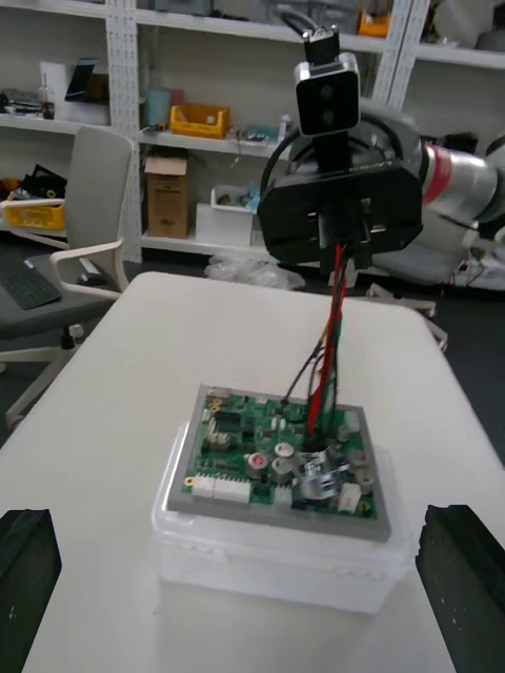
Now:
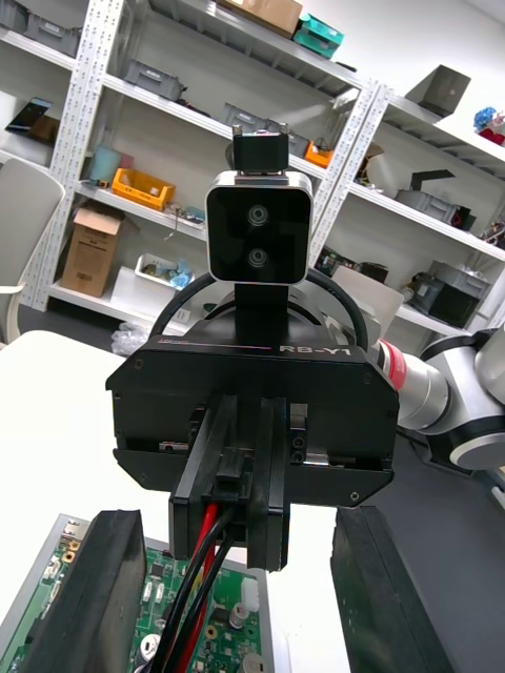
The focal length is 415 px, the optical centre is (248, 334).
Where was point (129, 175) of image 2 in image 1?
[184, 110]
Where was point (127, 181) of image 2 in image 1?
[183, 117]
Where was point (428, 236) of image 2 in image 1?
out of view
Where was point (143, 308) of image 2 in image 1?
[227, 239]
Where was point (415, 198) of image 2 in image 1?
[500, 38]
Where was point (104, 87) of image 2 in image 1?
[138, 25]
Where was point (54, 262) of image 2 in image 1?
[138, 215]
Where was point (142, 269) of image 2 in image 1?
[217, 201]
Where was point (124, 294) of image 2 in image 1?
[207, 230]
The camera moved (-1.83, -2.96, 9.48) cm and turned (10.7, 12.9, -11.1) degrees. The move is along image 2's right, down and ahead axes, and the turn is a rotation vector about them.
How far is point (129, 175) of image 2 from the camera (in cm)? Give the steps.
Match in image 1: (184, 110)
Lens distortion: small
With the camera's turn undone = (184, 110) rotated by (-10.7, -12.9, 11.1) degrees = (130, 177)
Parallax in y = 177 - 175 = 2 px, too small to triangulate
Depth ≈ 252.2 cm
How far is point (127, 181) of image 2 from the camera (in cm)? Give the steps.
Match in image 1: (183, 117)
Lens distortion: small
With the camera's turn undone = (183, 117) rotated by (-10.7, -12.9, 11.1) degrees = (128, 183)
Parallax in y = 183 - 181 = 2 px, too small to triangulate
Depth ≈ 247.7 cm
